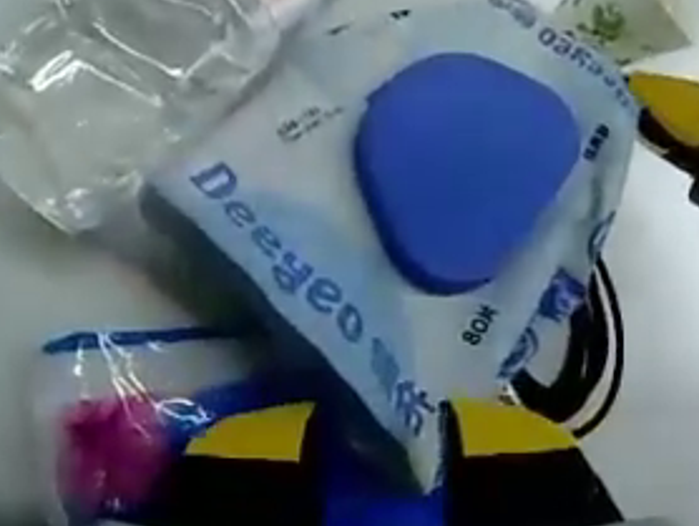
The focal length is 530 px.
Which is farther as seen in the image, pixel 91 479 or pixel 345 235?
pixel 345 235

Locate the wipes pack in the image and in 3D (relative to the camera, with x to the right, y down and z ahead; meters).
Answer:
(431,202), at (0.025, -0.019, 0.163)

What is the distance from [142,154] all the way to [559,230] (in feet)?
0.460

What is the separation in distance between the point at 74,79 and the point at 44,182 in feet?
0.093

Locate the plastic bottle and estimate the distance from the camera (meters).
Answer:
(167, 26), 0.102 meters

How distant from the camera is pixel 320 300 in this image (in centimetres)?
12.7

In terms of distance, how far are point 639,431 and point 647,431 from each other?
0.010 metres

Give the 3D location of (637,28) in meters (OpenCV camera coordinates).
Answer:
(0.161, -0.125, 0.242)

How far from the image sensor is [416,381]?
143 mm

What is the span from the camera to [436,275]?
0.155 m

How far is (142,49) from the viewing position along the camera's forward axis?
0.100 m

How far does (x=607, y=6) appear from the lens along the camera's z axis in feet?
0.804

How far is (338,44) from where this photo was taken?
0.577 feet

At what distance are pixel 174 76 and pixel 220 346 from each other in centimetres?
7.4

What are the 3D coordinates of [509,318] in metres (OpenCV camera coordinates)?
(0.049, 0.018, 0.160)

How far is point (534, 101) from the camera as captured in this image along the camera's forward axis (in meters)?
0.198

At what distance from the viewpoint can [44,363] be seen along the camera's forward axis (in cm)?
11.3

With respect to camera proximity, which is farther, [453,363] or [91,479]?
[453,363]

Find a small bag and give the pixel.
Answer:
[129, 429]

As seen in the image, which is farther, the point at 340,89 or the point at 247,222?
the point at 340,89
